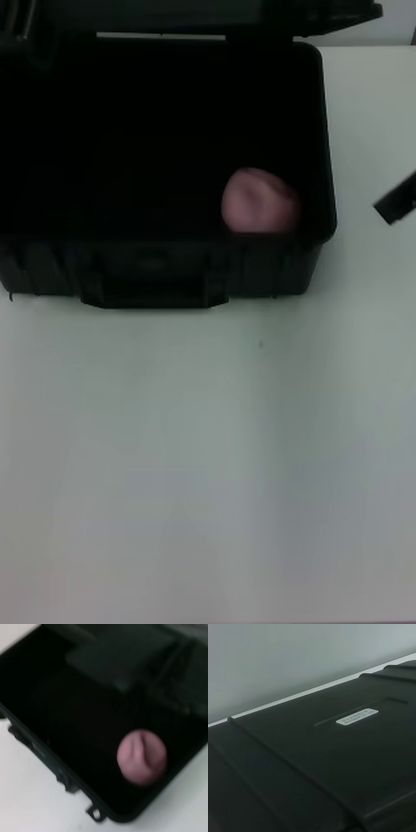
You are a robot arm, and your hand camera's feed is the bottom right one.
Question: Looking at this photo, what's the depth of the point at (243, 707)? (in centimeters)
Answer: Somewhere near 52.5 centimeters.

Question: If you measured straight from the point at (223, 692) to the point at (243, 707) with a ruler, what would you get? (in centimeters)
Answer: About 4.4 centimeters.

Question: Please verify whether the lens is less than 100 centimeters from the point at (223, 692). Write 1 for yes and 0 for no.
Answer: 1

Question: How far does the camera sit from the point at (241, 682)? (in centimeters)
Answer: I'd say 49.1 centimeters.

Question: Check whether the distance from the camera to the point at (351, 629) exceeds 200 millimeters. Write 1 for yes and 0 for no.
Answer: 1

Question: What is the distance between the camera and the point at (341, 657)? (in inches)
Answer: 21.6 inches, roughly.

